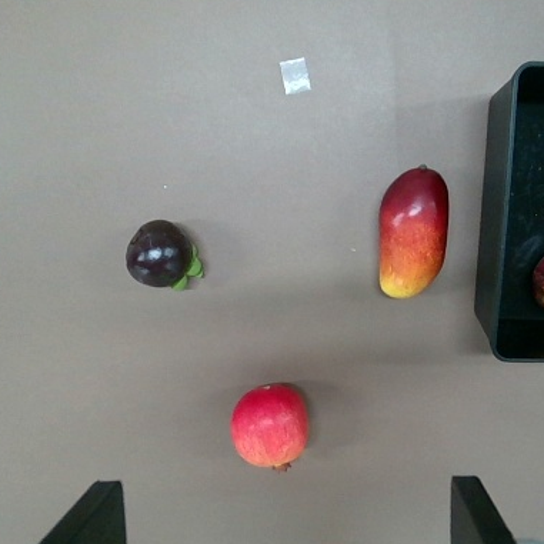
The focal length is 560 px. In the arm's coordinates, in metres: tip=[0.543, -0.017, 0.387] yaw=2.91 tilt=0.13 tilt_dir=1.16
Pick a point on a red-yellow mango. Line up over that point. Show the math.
Red-yellow mango: at (414, 232)
Spot straight below the gripper: (324, 260)
Gap right in the picture: about 0.081 m
Gap up in the picture: about 0.034 m
Picture right, in the arm's axes = (cos(yaw), sin(yaw)) = (cos(2.91), sin(2.91)) = (-0.973, 0.230)
Picture up, in the arm's axes = (-sin(yaw), cos(yaw)) = (-0.230, -0.973)
Move = gap right * picture right + gap up * picture up = 0.081 * (-0.973, 0.230) + 0.034 * (-0.230, -0.973) = (-0.087, -0.014) m
New position = tip + move = (0.543, -0.017) + (-0.087, -0.014) = (0.456, -0.031) m
Length of the move = sqrt((-0.087)^2 + (-0.014)^2) = 0.088 m
Lined up before the move (within 0.02 m)? 0.088 >= 0.02, so no
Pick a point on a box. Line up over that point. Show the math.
Box: at (501, 220)
Spot straight below the gripper: (324, 260)
Gap right in the picture: about 0.146 m
Gap up in the picture: about 0.047 m
Picture right, in the arm's axes = (cos(yaw), sin(yaw)) = (cos(2.91), sin(2.91)) = (-0.973, 0.230)
Picture up, in the arm's axes = (-sin(yaw), cos(yaw)) = (-0.230, -0.973)
Move = gap right * picture right + gap up * picture up = 0.146 * (-0.973, 0.230) + 0.047 * (-0.230, -0.973) = (-0.153, -0.012) m
New position = tip + move = (0.543, -0.017) + (-0.153, -0.012) = (0.390, -0.029) m
Length of the move = sqrt((-0.153)^2 + (-0.012)^2) = 0.153 m
Lined up before the move (within 0.02 m)? 0.153 >= 0.02, so no
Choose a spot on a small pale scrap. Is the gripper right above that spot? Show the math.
Small pale scrap: at (294, 74)
Spot straight below the gripper: (324, 260)
Gap right in the picture: about -0.024 m
Gap up in the picture: about 0.175 m
Picture right, in the arm's axes = (cos(yaw), sin(yaw)) = (cos(2.91), sin(2.91)) = (-0.973, 0.230)
Picture up, in the arm's axes = (-sin(yaw), cos(yaw)) = (-0.230, -0.973)
Move = gap right * picture right + gap up * picture up = -0.024 * (-0.973, 0.230) + 0.175 * (-0.230, -0.973) = (-0.017, -0.176) m
New position = tip + move = (0.543, -0.017) + (-0.017, -0.176) = (0.526, -0.193) m
Length of the move = sqrt((-0.017)^2 + (-0.176)^2) = 0.177 m
Lined up (within 0.02 m)? 0.177 >= 0.02, so no
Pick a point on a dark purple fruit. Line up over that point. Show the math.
Dark purple fruit: at (159, 253)
Spot straight below the gripper: (324, 260)
Gap right in the picture: about -0.146 m
Gap up in the picture: about 0.019 m
Picture right, in the arm's axes = (cos(yaw), sin(yaw)) = (cos(2.91), sin(2.91)) = (-0.973, 0.230)
Picture up, in the arm's axes = (-sin(yaw), cos(yaw)) = (-0.230, -0.973)
Move = gap right * picture right + gap up * picture up = -0.146 * (-0.973, 0.230) + 0.019 * (-0.230, -0.973) = (0.138, -0.052) m
New position = tip + move = (0.543, -0.017) + (0.138, -0.052) = (0.681, -0.069) m
Length of the move = sqrt(0.138^2 + (-0.052)^2) = 0.147 m
Lined up before the move (within 0.02 m)? 0.147 >= 0.02, so no
